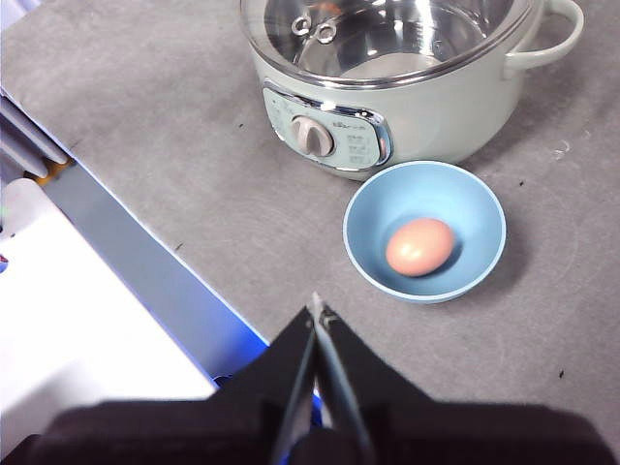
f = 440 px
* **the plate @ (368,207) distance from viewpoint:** 36.6 centimetres
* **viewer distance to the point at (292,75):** 32.5 centimetres
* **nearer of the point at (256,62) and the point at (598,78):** the point at (256,62)
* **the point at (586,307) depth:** 33.4 centimetres
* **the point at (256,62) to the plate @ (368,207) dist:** 15.2 centimetres
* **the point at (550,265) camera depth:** 35.4 centimetres
